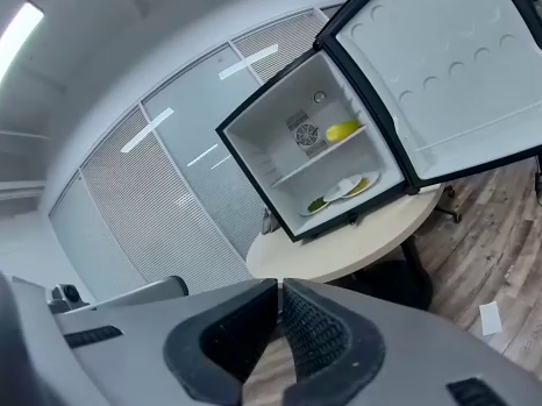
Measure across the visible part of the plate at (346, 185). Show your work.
Physical size ≈ 15.2 cm
Edge pixels: (326, 201), (359, 174)
Apparent size = √((359 - 326)² + (201 - 174)²) = 43 px
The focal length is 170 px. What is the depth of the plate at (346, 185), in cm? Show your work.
Depth = focal length × physical size / apparent size = 170 × 15.2 / 43 = 60.1 cm
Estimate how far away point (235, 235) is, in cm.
158.3
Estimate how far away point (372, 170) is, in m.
0.62
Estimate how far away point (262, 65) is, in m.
1.49
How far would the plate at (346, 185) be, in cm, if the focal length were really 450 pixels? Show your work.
Depth = focal length × physical size / apparent size = 450 × 15.2 / 43 = 159.1 cm
